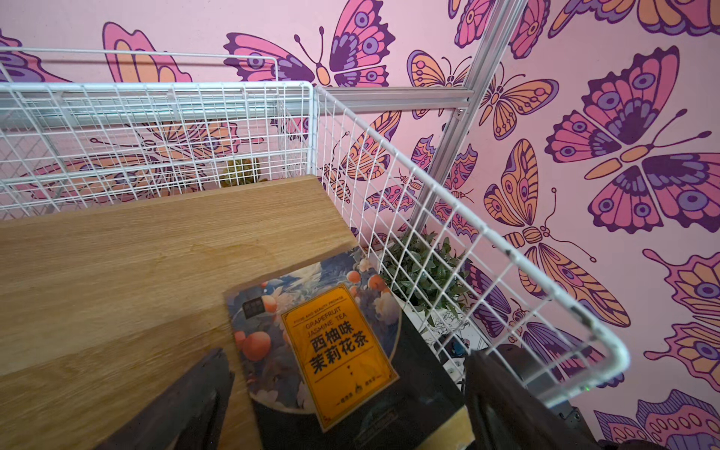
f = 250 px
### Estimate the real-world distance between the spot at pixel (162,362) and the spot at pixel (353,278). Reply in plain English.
approx 90 mm

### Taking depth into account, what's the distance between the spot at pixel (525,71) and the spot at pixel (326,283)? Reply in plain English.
Best guess: 524 mm.

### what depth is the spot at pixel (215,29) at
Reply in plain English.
313 mm.

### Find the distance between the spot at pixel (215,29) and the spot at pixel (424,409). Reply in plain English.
Straight line: 411 mm.

